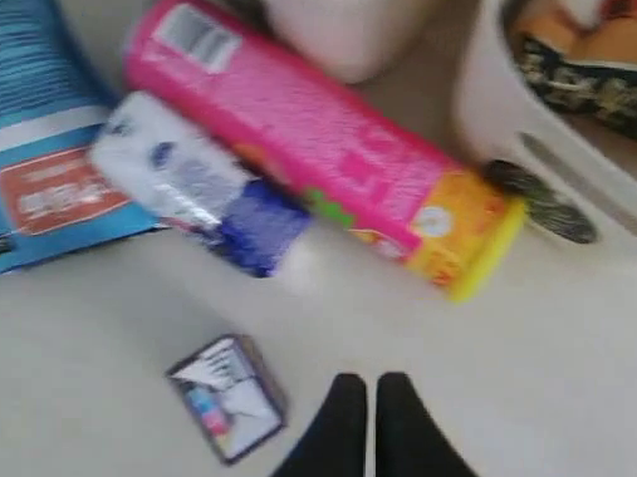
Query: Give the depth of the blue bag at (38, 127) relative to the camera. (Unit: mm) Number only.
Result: 309
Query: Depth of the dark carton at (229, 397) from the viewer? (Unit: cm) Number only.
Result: 26.4
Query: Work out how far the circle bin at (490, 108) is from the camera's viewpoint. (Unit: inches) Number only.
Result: 11.2
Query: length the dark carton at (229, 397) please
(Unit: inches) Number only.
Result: 1.9
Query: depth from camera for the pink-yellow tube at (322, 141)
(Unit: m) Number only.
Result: 0.310
